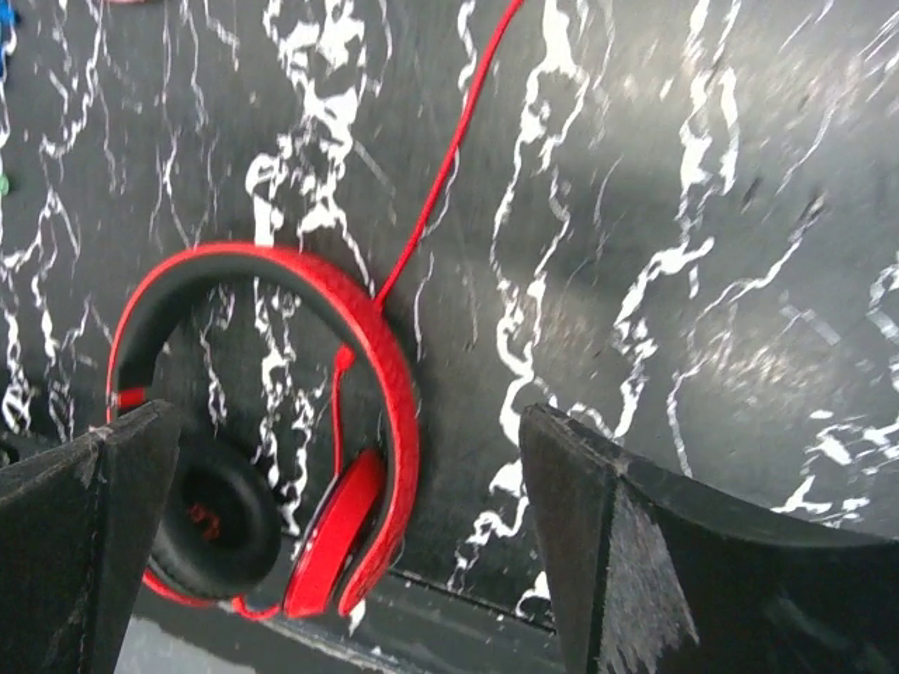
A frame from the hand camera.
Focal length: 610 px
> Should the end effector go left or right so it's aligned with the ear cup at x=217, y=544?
Left
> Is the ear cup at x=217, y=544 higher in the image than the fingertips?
No
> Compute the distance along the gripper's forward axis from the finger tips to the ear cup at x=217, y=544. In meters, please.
~0.044 metres
